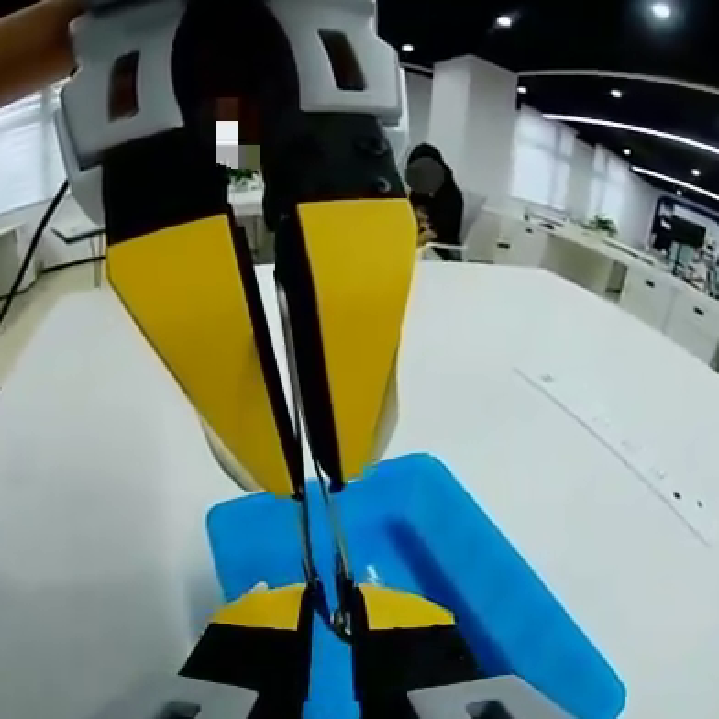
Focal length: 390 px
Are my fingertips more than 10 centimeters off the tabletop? No.
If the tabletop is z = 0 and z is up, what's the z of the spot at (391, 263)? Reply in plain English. The spot at (391, 263) is 17.1 centimeters above the tabletop.
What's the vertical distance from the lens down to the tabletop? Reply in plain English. The camera is 18.6 centimeters above the tabletop.
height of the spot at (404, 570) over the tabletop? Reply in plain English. The spot at (404, 570) is 0.0 centimeters above the tabletop.
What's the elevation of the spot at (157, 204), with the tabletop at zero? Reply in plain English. Measured up from the tabletop, the spot at (157, 204) is at 18.1 centimeters.
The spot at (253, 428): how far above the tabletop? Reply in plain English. Relative to the tabletop, the height of the spot at (253, 428) is 14.9 centimeters.
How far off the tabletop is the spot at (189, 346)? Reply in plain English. Relative to the tabletop, the height of the spot at (189, 346) is 16.1 centimeters.
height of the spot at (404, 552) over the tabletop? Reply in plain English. Measured up from the tabletop, the spot at (404, 552) is at 0.0 centimeters.
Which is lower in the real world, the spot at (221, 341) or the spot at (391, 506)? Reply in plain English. The one that's lower is the spot at (391, 506).
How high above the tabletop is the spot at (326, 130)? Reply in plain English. Measured up from the tabletop, the spot at (326, 130) is at 19.3 centimeters.
